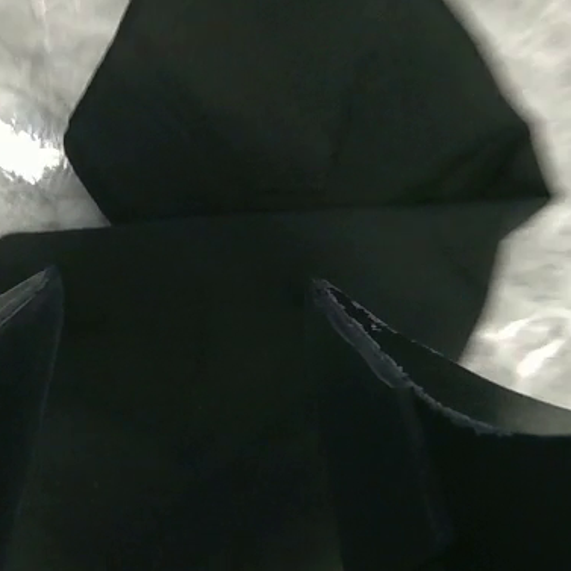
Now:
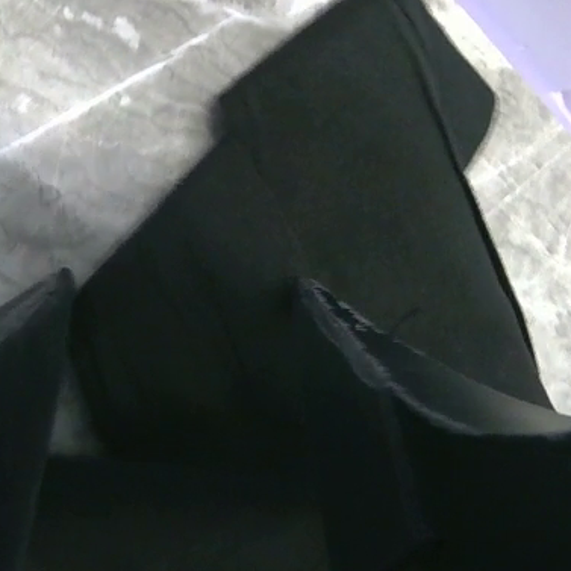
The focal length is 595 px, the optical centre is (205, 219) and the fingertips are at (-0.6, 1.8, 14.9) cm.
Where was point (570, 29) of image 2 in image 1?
out of view
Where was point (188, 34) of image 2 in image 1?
out of view
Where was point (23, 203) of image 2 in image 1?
[19, 23]
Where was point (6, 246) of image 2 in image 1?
[13, 63]
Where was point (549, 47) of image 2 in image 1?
out of view
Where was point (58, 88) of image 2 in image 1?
out of view
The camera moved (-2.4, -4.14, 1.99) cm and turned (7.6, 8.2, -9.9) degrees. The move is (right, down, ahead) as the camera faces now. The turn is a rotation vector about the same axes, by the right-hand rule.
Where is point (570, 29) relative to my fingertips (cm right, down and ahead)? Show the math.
Same point in image 1: out of view, so can't triangulate
Depth ≈ 18.4 cm
Right of the camera ≈ 11.5 cm
Down from the camera ≈ -5.9 cm
From the fingertips = (right, down, depth) - fingertips = (11.5, -5.9, 18.4) - (-0.6, 1.8, 14.9) = (12.1, -7.7, 3.5) cm
Would the fingertips close on that exact spot? no
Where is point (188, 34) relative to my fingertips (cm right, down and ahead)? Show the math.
Same point in image 1: out of view, so can't triangulate
Depth ≈ 16.6 cm
Right of the camera = (x - centre x) * depth / focal length = (188 - 205) * 16.6 / 595 = -0.5 cm
Down from the camera = (y - centre y) * depth / focal length = (34 - 219) * 16.6 / 595 = -5.2 cm
From the fingertips = (right, down, depth) - fingertips = (-0.5, -5.2, 16.6) - (-0.6, 1.8, 14.9) = (0.1, -7.0, 1.7) cm
Would the fingertips close on that exact spot? no
